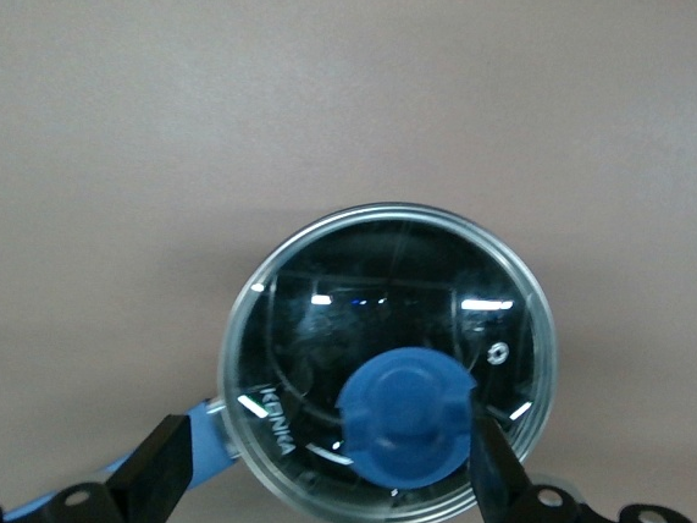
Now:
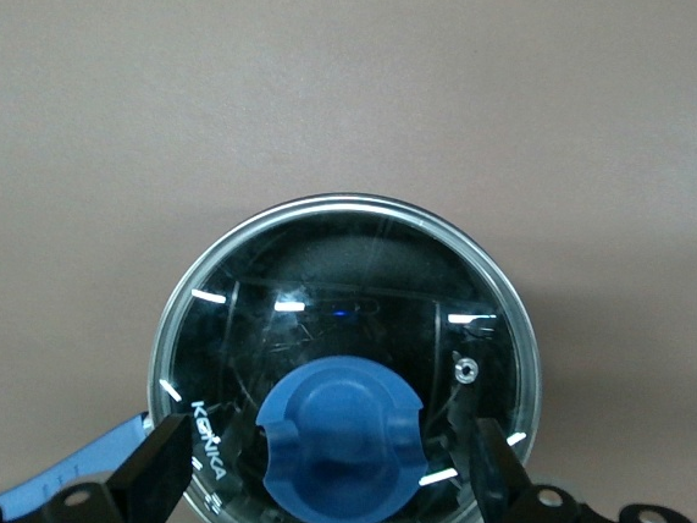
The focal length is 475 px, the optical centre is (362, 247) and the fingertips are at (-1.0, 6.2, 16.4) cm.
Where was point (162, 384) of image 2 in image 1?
[233, 373]
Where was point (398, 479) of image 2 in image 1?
[454, 446]
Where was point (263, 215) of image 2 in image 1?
[314, 227]
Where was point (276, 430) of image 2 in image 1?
[354, 411]
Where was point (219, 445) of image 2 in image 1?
[289, 424]
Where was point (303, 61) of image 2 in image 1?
[330, 71]
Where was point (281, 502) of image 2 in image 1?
[358, 469]
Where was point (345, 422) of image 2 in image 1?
[407, 401]
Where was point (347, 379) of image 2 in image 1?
[408, 366]
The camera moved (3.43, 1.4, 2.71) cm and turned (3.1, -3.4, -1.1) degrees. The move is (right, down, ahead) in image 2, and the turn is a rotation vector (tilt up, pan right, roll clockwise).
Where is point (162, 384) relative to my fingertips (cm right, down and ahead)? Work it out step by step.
In image 1: (233, 373)
Lens distortion: small
With the camera's turn undone = (233, 373) rotated by (-3.1, 3.4, 1.1) degrees = (258, 397)
Disparity in x = 258 - 162 = 96 px
Pixels from centre = 258 - 362 = -104 px
Depth = (focal length * move right - pixels from centre * move ahead) / disparity = (475 * 3.43 - (-104) * 2.71) / 96 = (1629.25 - (-281.84)) / 96 = 1911.09 / 96 = 19.9 cm
Right of the camera = (x - centre x) * depth / focal length = (162 - 362) * 19.9 / 475 = -8.4 cm
Down from the camera = (y - centre y) * depth / focal length = (384 - 247) * 19.9 / 475 = 5.7 cm
Offset = (right, down, depth) - fingertips = (-8.4, 5.7, 19.9) - (-1.0, 6.2, 16.4) = (-7.4, -0.5, 3.5) cm
Between the fingers? no
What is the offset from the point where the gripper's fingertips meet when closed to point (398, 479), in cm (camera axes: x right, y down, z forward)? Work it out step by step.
In image 1: (454, 446)
Lens distortion: small
With the camera's turn undone = (454, 446) rotated by (-3.1, 3.4, 1.1) degrees = (482, 482)
Disparity in x = 482 - 398 = 84 px
Pixels from centre = 482 - 362 = 120 px
Depth = (focal length * move right - pixels from centre * move ahead) / disparity = (475 * 3.43 - 120 * 2.71) / 84 = (1629.25 - 325.2) / 84 = 1304.05 / 84 = 15.5 cm
Right of the camera = (x - centre x) * depth / focal length = (398 - 362) * 15.5 / 475 = 1.2 cm
Down from the camera = (y - centre y) * depth / focal length = (479 - 247) * 15.5 / 475 = 7.6 cm
Offset = (right, down, depth) - fingertips = (1.2, 7.6, 15.5) - (-1.0, 6.2, 16.4) = (2.2, 1.4, -0.9) cm
Between the fingers? maybe
